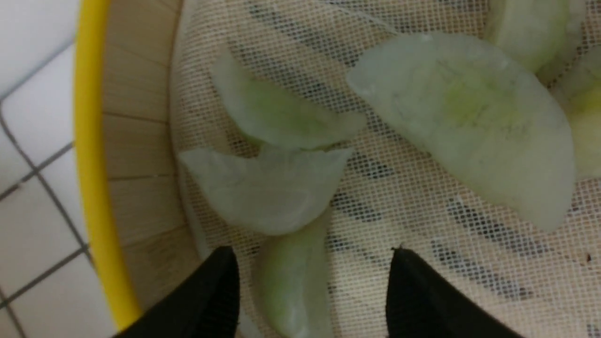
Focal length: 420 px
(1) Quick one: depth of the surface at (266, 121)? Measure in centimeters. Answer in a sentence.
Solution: It's 12.0 cm away.
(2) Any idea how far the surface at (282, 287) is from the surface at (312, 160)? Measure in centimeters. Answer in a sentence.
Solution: That's roughly 3.6 cm.
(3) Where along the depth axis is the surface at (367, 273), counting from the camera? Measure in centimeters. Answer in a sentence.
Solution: I'd estimate 12.8 cm.
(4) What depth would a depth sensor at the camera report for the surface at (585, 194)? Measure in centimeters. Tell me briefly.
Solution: Maybe 11.7 cm.
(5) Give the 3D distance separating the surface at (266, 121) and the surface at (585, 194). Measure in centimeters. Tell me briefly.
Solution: Straight line: 9.0 cm.
